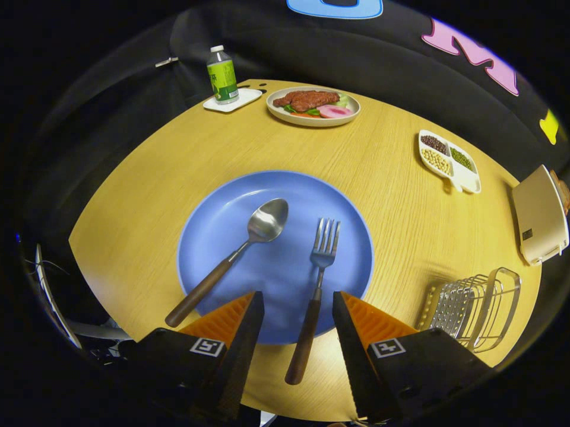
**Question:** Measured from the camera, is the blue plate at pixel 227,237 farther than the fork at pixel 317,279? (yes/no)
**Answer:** yes

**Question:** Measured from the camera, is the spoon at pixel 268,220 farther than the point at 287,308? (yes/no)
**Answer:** yes

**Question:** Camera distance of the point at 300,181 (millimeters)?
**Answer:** It's about 228 mm away.

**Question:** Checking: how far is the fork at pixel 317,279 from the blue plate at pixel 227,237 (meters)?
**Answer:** About 0.11 m apart.

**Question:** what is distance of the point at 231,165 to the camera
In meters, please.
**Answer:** I'd estimate 0.28 m.

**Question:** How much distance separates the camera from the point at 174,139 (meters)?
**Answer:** Depth: 0.34 m.

